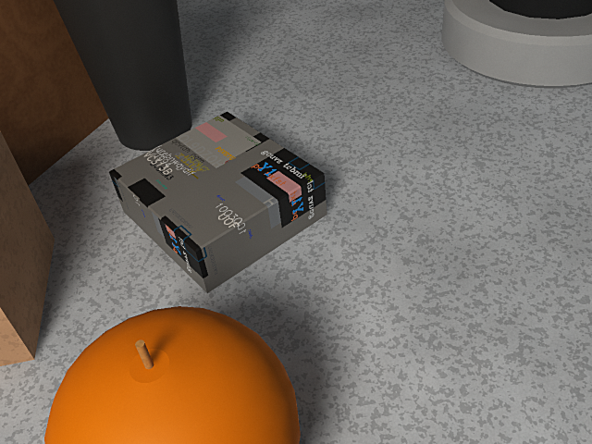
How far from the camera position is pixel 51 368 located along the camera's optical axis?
0.26 metres

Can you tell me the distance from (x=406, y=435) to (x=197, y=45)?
34.8 cm

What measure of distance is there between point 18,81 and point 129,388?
0.23 meters

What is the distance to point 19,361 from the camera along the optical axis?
0.850ft

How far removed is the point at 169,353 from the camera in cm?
17.0

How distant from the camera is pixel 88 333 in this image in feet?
0.88

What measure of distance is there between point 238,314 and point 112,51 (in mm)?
157

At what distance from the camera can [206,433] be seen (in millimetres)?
158

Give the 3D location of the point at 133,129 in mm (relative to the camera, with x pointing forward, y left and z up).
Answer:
(357, 96, 55)

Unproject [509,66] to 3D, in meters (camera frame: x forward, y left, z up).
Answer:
(0.379, -0.134, 0.098)

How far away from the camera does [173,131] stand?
14.44 inches

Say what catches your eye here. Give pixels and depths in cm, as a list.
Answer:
- box (220, 197): 28.5 cm

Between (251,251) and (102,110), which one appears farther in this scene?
(102,110)

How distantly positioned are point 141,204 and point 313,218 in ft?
0.28

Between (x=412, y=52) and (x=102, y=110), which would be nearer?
(x=102, y=110)

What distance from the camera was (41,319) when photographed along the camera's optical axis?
0.906 ft

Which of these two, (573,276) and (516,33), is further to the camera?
(516,33)

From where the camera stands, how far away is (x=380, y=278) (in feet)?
0.91
